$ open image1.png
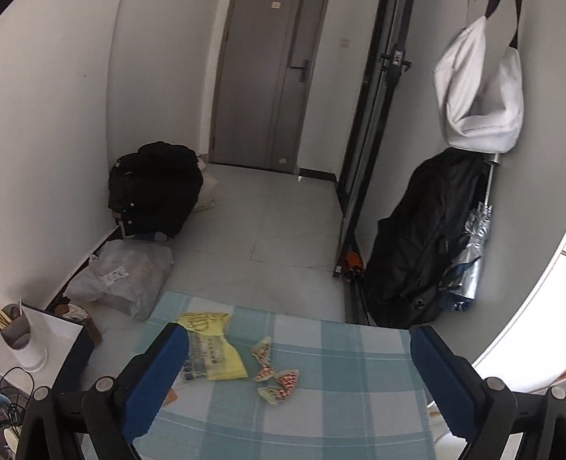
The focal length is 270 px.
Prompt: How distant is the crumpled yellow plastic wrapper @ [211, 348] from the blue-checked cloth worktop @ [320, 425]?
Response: 17.6 centimeters

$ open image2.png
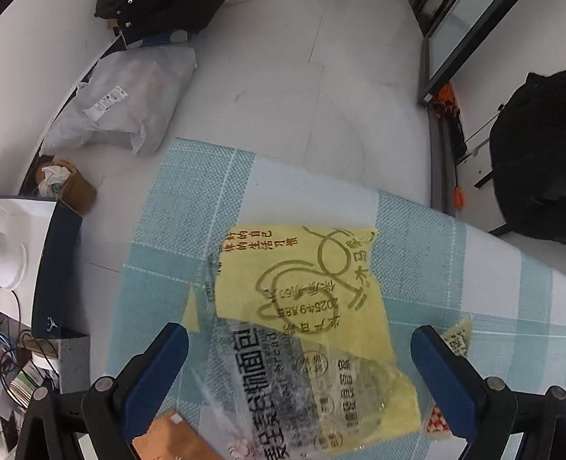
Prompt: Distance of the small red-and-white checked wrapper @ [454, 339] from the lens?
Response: 11.7 centimeters

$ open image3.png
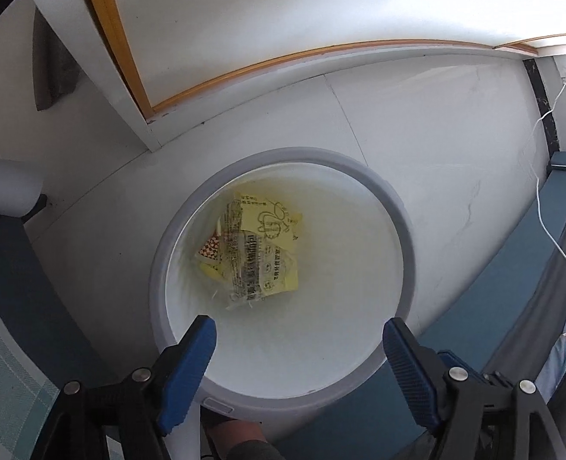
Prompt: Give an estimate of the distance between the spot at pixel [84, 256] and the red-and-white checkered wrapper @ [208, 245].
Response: 19.7 centimeters

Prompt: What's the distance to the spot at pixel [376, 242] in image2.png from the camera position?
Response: 14.2 centimeters

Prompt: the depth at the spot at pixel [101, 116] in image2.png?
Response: 47.5 centimeters

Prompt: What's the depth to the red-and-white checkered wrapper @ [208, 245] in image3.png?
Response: 30.2 centimeters

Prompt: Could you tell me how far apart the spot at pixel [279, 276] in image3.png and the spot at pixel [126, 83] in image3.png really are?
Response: 25.3 centimeters

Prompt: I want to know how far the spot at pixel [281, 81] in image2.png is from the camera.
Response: 72.3 centimeters

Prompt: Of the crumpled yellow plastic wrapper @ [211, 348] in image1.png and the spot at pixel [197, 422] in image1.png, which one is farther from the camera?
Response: The crumpled yellow plastic wrapper @ [211, 348] in image1.png

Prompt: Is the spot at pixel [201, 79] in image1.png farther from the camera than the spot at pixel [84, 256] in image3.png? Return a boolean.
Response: True

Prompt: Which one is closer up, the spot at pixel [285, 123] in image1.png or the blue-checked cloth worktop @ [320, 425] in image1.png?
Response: The blue-checked cloth worktop @ [320, 425] in image1.png

